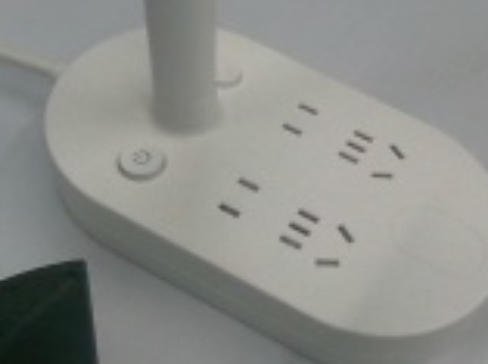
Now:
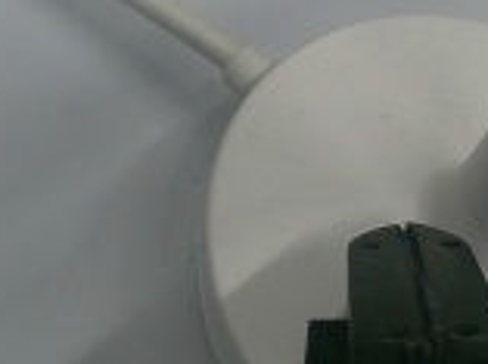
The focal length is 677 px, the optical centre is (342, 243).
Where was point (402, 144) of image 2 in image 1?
[136, 85]
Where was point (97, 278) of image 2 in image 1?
[3, 192]
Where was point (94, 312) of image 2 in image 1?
[4, 207]
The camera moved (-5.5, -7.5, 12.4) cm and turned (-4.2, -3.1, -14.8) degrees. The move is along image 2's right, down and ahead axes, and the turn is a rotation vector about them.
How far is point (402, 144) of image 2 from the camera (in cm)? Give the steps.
In image 1: (136, 85)
Lens distortion: small
Corrected for the turn = (136, 85) rotated by (4.2, 3.1, 14.8) degrees = (225, -9)
Parallax in x = 225 - 402 = -177 px
Pixels from centre = 225 - 342 = -117 px
Depth = (focal length * move right - pixels from centre * move ahead) / parallax = (677 * (-5.5) - (-117) * 12.4) / (-177) = (-3723.5 - (-1450.8)) / (-177) = -2272.7 / (-177) = 12.8 cm
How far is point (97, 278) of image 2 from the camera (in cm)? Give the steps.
In image 1: (3, 192)
Lens distortion: small
Corrected for the turn = (3, 192) rotated by (4.2, 3.1, 14.8) degrees = (73, 65)
Parallax in y = 65 - 278 = -213 px
Pixels from centre = 65 - 243 = -178 px
Depth = (focal length * move down - pixels from centre * move ahead) / parallax = (677 * (-7.5) - (-178) * 12.4) / (-213) = (-5077.5 - (-2207.2)) / (-213) = -2870.3 / (-213) = 13.5 cm
